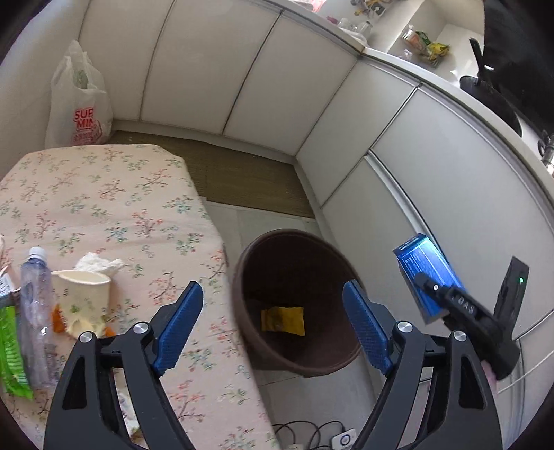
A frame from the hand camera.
true distance the surface at (116, 164) to the surface at (142, 248):
8.4 inches
depth to the surface at (391, 88):
21.6 inches
camera-to-surface at (366, 219) distance:
25.5 inches
which farther the surface at (127, 309) or the surface at (116, 164):
the surface at (116, 164)
camera-to-surface at (368, 137) distance:
25.8 inches
sensor-to-surface at (142, 248) distance:
10.7 inches
